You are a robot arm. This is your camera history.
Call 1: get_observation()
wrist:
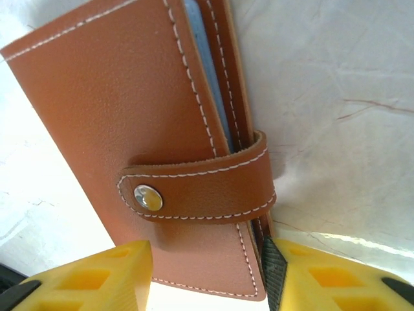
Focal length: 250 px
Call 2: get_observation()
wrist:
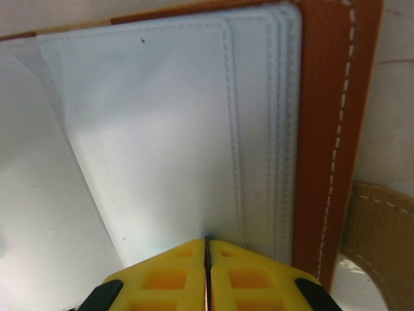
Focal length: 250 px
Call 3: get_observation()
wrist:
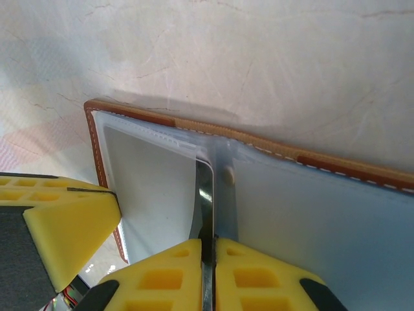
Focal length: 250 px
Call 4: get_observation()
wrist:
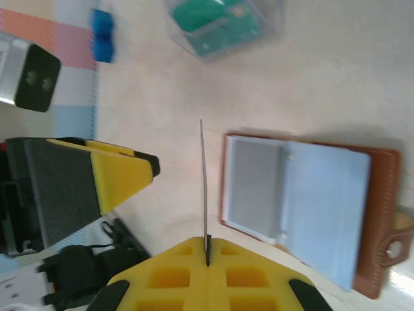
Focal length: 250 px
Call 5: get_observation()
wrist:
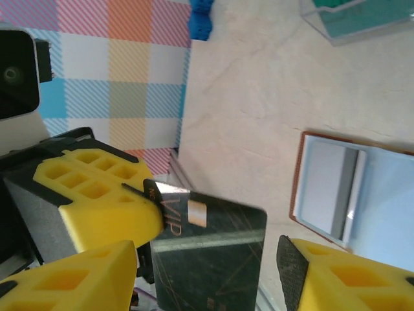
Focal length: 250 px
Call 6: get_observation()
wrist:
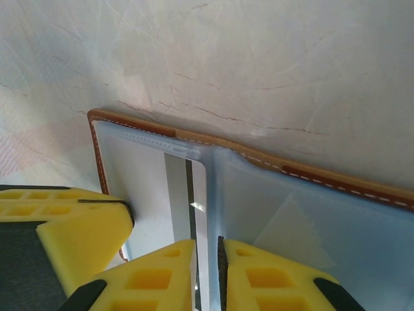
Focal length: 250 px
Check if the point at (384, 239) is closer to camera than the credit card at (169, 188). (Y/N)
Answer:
Y
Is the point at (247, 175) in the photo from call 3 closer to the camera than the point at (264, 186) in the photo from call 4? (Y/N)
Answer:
Y
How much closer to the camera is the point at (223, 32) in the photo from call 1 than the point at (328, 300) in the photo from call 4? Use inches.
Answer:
5.7
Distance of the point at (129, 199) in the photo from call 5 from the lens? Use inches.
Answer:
4.3
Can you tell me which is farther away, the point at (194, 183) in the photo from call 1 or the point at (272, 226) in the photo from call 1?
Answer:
point at (272, 226) in the photo from call 1
